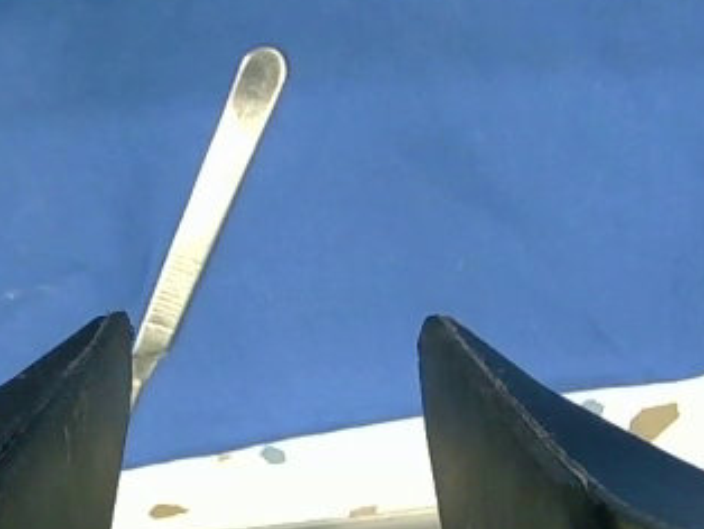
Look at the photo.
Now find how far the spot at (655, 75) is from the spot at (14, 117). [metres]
0.161 m
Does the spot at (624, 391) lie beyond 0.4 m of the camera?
no
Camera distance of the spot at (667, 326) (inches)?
10.5 in
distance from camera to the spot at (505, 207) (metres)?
0.242 m
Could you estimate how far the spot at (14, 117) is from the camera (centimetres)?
20.8 cm
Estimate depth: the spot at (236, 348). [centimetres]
25.2 cm
